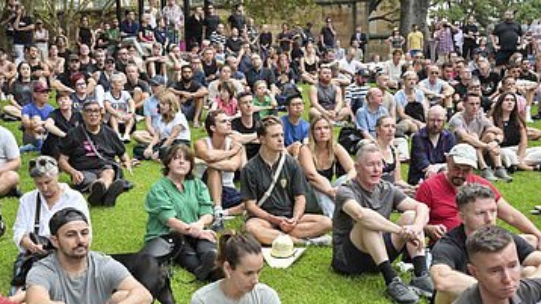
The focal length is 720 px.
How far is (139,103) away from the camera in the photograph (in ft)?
45.3

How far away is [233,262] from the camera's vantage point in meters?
4.09

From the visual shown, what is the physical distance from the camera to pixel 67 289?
437 cm

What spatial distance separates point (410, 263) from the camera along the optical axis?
6.59 m

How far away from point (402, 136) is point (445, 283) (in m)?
7.60

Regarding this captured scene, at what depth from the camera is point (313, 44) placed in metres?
21.0

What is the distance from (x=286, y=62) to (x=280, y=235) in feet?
37.1

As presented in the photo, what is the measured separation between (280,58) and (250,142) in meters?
9.00

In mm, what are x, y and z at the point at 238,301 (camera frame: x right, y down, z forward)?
(-191, 878, 4186)

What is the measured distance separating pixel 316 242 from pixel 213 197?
4.40 ft

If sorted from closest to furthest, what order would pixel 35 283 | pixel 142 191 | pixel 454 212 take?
1. pixel 35 283
2. pixel 454 212
3. pixel 142 191

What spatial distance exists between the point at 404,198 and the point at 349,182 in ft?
1.71

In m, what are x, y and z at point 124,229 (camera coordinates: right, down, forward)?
(-1.62, 0.86, 8.00)

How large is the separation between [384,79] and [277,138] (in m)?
6.37

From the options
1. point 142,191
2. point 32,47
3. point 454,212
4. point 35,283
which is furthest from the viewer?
point 32,47

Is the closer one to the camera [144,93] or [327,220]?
[327,220]

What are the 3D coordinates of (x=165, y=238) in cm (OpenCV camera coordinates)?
(-95, 78, 651)

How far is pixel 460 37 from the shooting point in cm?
2238

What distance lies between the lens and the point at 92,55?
51.6ft

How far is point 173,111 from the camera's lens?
423 inches

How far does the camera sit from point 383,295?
6.13 meters

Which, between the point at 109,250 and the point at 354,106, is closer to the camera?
the point at 109,250

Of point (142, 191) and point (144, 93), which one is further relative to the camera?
point (144, 93)
